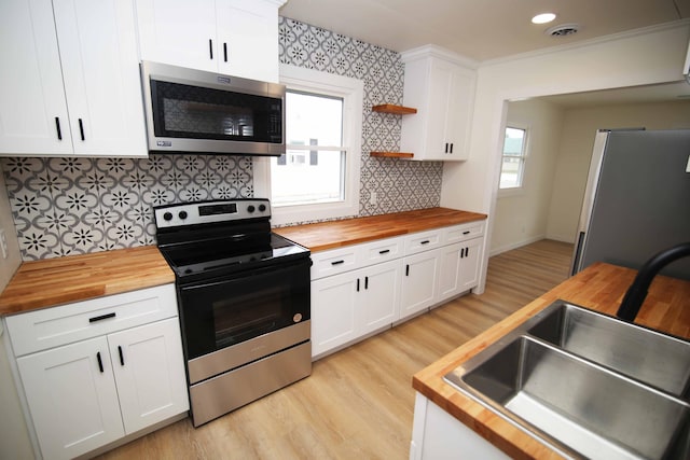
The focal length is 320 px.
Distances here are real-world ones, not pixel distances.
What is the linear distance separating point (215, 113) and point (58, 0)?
2.35 ft

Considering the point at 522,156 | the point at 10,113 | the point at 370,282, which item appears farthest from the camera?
the point at 522,156

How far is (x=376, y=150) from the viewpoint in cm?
301

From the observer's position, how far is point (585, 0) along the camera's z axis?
1921mm

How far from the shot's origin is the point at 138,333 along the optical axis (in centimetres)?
151

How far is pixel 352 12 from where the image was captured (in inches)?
85.3

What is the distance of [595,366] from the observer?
912 mm

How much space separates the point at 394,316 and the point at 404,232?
0.73m

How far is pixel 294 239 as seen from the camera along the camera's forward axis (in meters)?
2.21

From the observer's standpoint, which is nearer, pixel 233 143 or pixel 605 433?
pixel 605 433

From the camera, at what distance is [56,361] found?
1.35m

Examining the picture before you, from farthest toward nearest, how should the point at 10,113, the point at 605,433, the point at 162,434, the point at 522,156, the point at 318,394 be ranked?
the point at 522,156 > the point at 318,394 > the point at 162,434 > the point at 10,113 > the point at 605,433

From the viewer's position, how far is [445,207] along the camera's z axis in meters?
3.73

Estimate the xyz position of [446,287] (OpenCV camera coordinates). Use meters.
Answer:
(1.00, 0.56, 3.14)

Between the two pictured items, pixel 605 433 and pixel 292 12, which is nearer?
pixel 605 433

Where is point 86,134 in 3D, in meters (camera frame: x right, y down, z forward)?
(-1.20, -0.45, 1.48)

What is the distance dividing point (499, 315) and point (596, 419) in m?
2.29

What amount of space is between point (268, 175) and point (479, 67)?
2470 mm

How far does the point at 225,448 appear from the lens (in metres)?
1.63

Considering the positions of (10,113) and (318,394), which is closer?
(10,113)

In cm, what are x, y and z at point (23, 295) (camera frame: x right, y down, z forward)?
(-130, 26, 128)

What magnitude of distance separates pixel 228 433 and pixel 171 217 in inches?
49.6

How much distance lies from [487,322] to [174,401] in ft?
8.39
